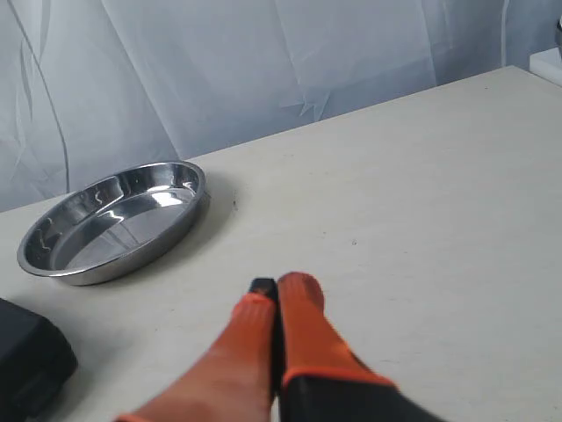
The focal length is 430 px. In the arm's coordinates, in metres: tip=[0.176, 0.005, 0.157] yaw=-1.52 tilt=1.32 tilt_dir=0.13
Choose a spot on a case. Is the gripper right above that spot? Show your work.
Case: pixel (27, 360)
Where the gripper would land: below the picture
Error right in the picture ≈ -0.248 m
Error up in the picture ≈ 0.126 m
Picture right, in the arm's axes = (cos(yaw), sin(yaw)) = (cos(-1.52), sin(-1.52)) = (0.051, -0.999)
Picture up, in the arm's axes = (-sin(yaw), cos(yaw)) = (0.999, 0.051)
Move = error right × picture right + error up × picture up = -0.248 × (0.051, -0.999) + 0.126 × (0.999, 0.051) = (0.113, 0.254) m
Target = tip + move = (0.176, 0.005) + (0.113, 0.254) = (0.289, 0.259) m
Distance to move = √(0.113² + 0.254²) = 0.278 m
Lined up (within 0.02 m)? 0.278 ≥ 0.02, so no
